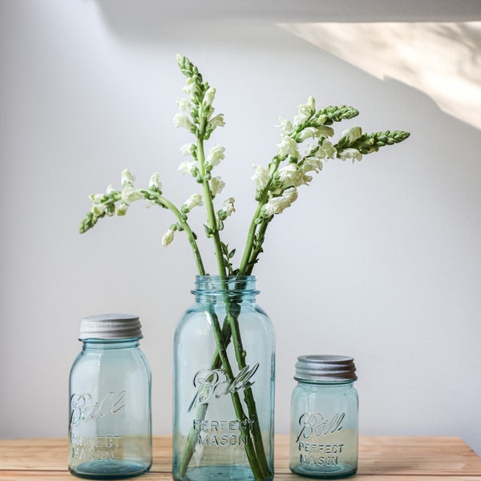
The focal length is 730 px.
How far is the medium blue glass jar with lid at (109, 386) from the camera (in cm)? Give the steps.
Opposite edges: (110, 314), (109, 479)
True span: about 27.3 cm
Span in pixels = sqrt((110 - 109)^2 + (479 - 314)^2) = 165 px
Distance = focal length * true span / span in pixels = 730 * 27.3 / 165 = 120.8 cm
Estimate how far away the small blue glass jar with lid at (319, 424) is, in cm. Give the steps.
Opposite edges: (326, 354), (322, 478)
True span: about 20.6 cm
Span in pixels = sqrt((326 - 322)^2 + (478 - 354)^2) = 124 px
Distance = focal length * true span / span in pixels = 730 * 20.6 / 124 = 121.3 cm
